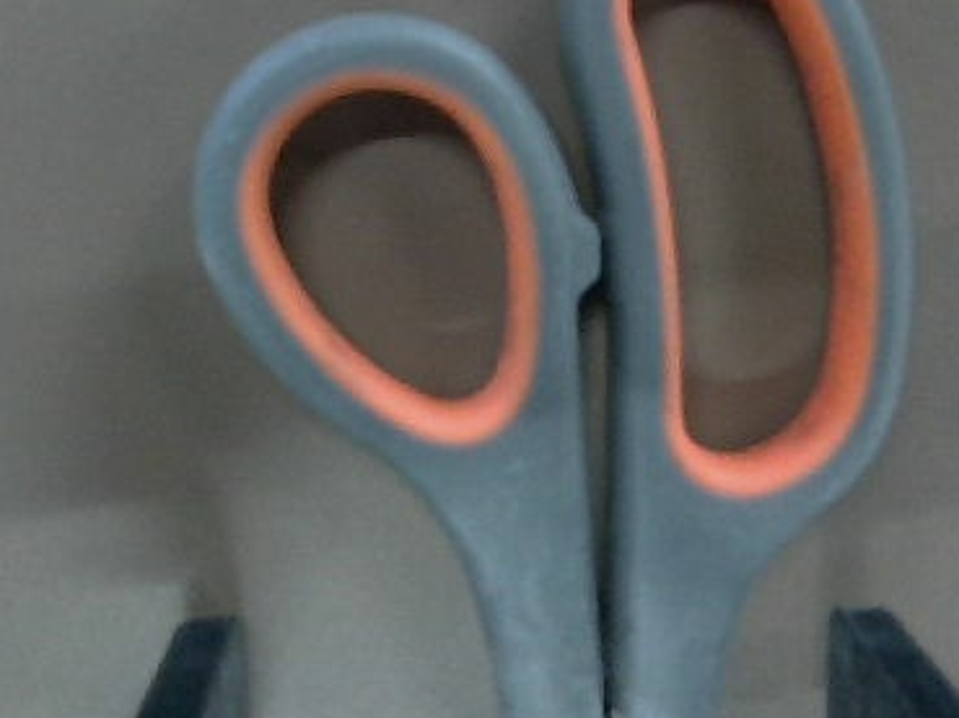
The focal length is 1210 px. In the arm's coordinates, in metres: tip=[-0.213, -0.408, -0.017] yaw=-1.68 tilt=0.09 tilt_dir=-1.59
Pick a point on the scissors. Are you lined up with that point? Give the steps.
Scissors: at (610, 644)
Spot straight below the gripper: (530, 665)
Offset right in the image ~ 0.007 m
Offset up in the image ~ 0.011 m
Image right, in the arm's axes = (cos(yaw), sin(yaw)) = (cos(-1.68), sin(-1.68)) = (-0.109, -0.994)
Image up, in the arm's axes = (-sin(yaw), cos(yaw)) = (0.994, -0.109)
Move = offset right * image right + offset up * image up = 0.007 * (-0.109, -0.994) + 0.011 * (0.994, -0.109) = (0.010, -0.008) m
Target = tip + move = (-0.213, -0.408) + (0.010, -0.008) = (-0.203, -0.416) m
Length of the move = sqrt(0.010**2 + (-0.008)**2) = 0.013 m
Lined up (within 0.02 m)? 0.013 < 0.02, so yes
